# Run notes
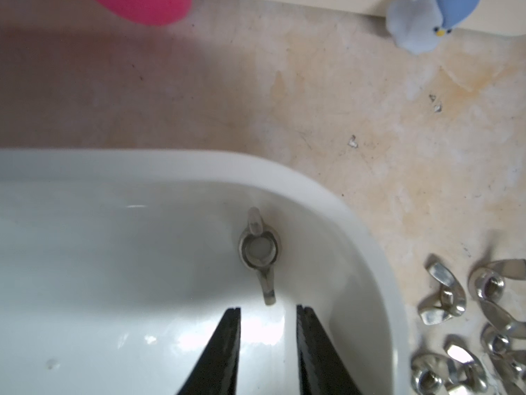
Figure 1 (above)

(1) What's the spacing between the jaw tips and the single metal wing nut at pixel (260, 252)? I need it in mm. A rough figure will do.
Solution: About 28 mm.
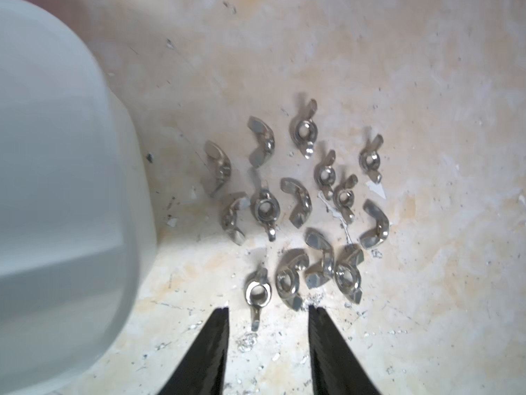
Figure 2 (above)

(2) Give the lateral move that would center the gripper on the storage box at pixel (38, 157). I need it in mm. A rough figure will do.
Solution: Left by 156 mm.
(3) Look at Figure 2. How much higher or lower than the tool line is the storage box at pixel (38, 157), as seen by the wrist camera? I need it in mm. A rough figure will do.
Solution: Up by 34 mm.
